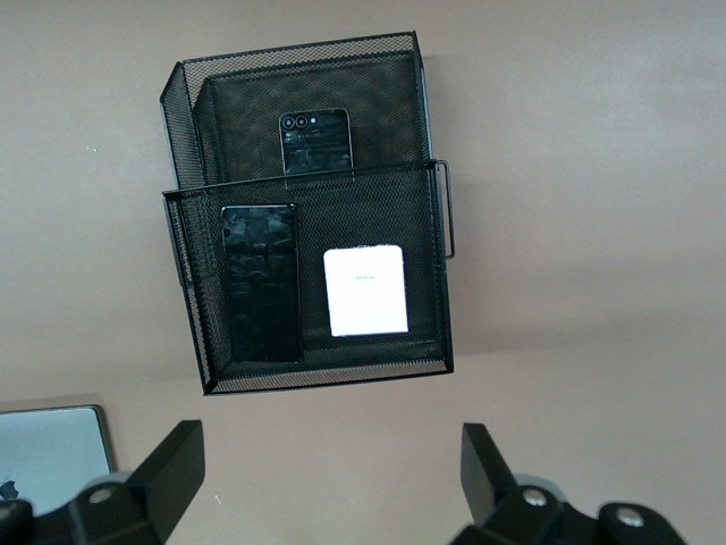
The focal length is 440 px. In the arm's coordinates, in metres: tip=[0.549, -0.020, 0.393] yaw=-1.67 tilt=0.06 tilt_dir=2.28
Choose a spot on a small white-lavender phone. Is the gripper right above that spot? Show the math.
Small white-lavender phone: at (365, 291)
Going straight down, the gripper lands at: (363, 294)
Error right in the picture ≈ 0.003 m
Error up in the picture ≈ 0.003 m
Picture right, in the arm's axes = (cos(yaw), sin(yaw)) = (cos(-1.67), sin(-1.67)) = (-0.099, -0.995)
Picture up, in the arm's axes = (-sin(yaw), cos(yaw)) = (0.995, -0.099)
Move = error right × picture right + error up × picture up = 0.003 × (-0.099, -0.995) + 0.003 × (0.995, -0.099) = (0.003, -0.003) m
Target = tip + move = (0.549, -0.020) + (0.003, -0.003) = (0.552, -0.023) m
Length of the move = √(0.003² + (-0.003)²) = 0.004 m
Lined up (within 0.02 m)? 0.004 < 0.02, so yes
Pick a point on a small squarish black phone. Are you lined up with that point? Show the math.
Small squarish black phone: at (315, 141)
Going straight down, the gripper lands at: (363, 294)
Error right in the picture ≈ -0.048 m
Error up in the picture ≈ 0.148 m
Picture right, in the arm's axes = (cos(yaw), sin(yaw)) = (cos(-1.67), sin(-1.67)) = (-0.099, -0.995)
Picture up, in the arm's axes = (-sin(yaw), cos(yaw)) = (0.995, -0.099)
Move = error right × picture right + error up × picture up = -0.048 × (-0.099, -0.995) + 0.148 × (0.995, -0.099) = (0.152, 0.033) m
Target = tip + move = (0.549, -0.020) + (0.152, 0.033) = (0.701, 0.013) m
Length of the move = √(0.152² + 0.033²) = 0.156 m
Lined up (within 0.02 m)? 0.156 ≥ 0.02, so no
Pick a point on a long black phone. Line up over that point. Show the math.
Long black phone: at (262, 283)
Going straight down, the gripper lands at: (363, 294)
Error right in the picture ≈ -0.096 m
Error up in the picture ≈ 0.009 m
Picture right, in the arm's axes = (cos(yaw), sin(yaw)) = (cos(-1.67), sin(-1.67)) = (-0.099, -0.995)
Picture up, in the arm's axes = (-sin(yaw), cos(yaw)) = (0.995, -0.099)
Move = error right × picture right + error up × picture up = -0.096 × (-0.099, -0.995) + 0.009 × (0.995, -0.099) = (0.018, 0.095) m
Target = tip + move = (0.549, -0.020) + (0.018, 0.095) = (0.567, 0.075) m
Length of the move = √(0.018² + 0.095²) = 0.097 m
Already lined up (within 0.02 m)? 0.097 ≥ 0.02, so no
